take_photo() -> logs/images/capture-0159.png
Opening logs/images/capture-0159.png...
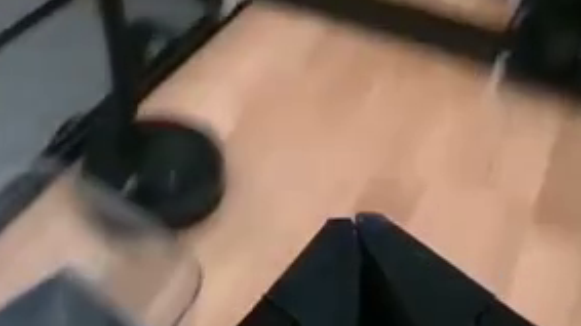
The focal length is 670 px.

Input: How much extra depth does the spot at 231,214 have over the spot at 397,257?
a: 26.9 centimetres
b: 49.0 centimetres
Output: b
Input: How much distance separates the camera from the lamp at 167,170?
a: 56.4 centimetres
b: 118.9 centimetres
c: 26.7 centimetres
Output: a
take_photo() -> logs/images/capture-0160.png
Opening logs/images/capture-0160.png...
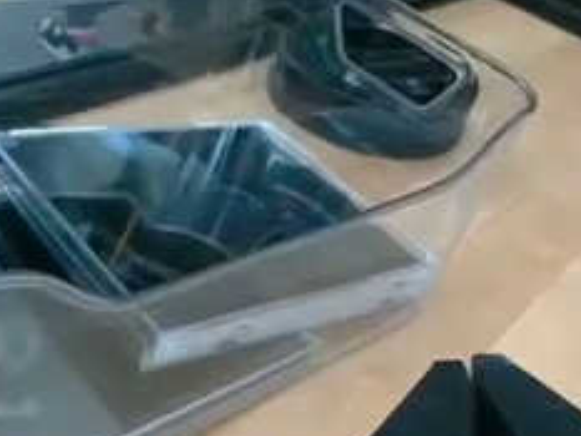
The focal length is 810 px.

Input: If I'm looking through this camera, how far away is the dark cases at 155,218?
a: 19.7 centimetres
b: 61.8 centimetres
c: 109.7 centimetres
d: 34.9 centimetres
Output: d
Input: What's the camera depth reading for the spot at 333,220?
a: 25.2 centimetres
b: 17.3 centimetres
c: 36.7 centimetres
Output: c
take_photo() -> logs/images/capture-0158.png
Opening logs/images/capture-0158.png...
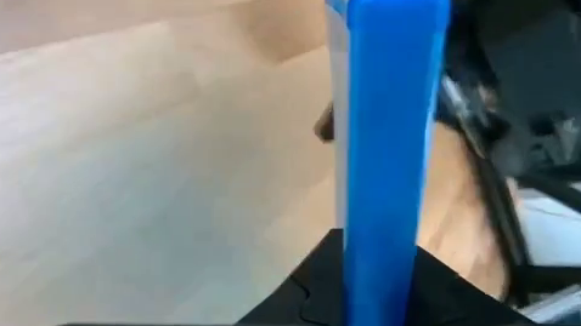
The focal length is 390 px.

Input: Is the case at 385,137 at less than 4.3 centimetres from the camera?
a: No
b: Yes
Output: a
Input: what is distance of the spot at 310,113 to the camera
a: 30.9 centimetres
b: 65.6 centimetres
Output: a
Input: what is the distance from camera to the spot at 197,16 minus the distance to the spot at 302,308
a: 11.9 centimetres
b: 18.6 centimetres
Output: b
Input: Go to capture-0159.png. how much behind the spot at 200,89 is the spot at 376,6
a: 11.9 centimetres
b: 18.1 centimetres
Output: a
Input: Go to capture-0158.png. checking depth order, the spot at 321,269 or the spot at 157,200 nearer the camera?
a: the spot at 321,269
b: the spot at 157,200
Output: a
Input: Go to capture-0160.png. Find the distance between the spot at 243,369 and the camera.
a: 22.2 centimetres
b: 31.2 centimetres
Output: b
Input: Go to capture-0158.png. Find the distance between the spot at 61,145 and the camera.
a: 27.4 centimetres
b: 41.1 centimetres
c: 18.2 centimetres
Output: c
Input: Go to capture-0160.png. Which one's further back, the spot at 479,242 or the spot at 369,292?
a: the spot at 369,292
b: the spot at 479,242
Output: b
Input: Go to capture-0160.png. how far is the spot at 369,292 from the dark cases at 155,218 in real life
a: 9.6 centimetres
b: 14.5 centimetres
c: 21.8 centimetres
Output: a
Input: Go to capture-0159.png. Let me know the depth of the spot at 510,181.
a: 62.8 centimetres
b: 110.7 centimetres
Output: a
